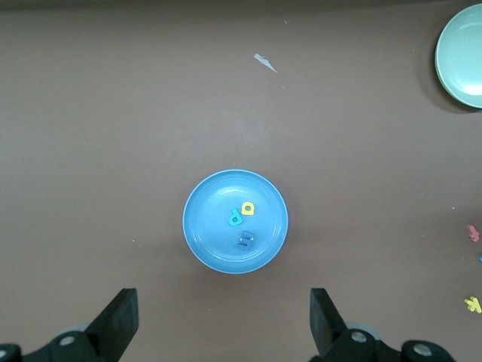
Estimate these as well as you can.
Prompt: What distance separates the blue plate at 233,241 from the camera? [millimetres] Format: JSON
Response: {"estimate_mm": 568}

